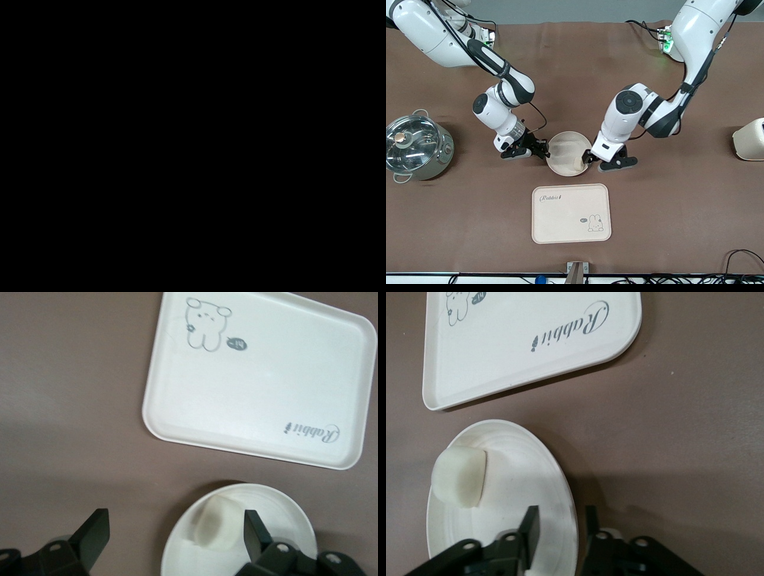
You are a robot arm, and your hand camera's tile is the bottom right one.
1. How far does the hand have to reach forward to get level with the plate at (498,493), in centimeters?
6.0 centimeters
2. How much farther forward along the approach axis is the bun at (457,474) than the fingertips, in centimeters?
5.4 centimeters
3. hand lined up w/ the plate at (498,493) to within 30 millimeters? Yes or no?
No
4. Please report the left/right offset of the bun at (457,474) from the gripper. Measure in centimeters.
Left: 10.1 centimeters
